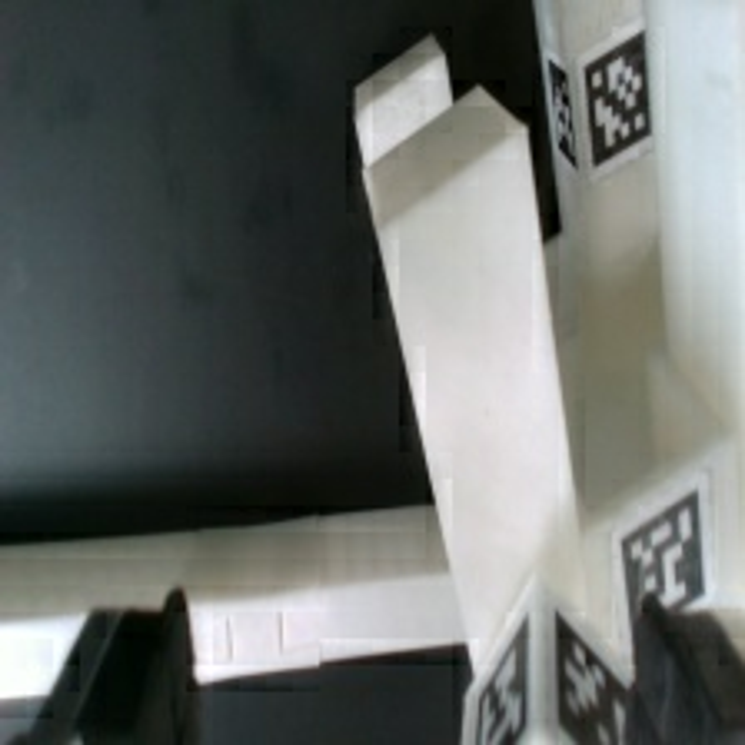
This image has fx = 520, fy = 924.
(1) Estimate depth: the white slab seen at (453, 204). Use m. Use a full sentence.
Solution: The white slab seen at (453, 204) lies at roughly 0.102 metres from the camera.
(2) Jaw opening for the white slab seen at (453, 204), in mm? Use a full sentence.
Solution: A gripper closing on the white slab seen at (453, 204) needs an opening of about 30 millimetres.
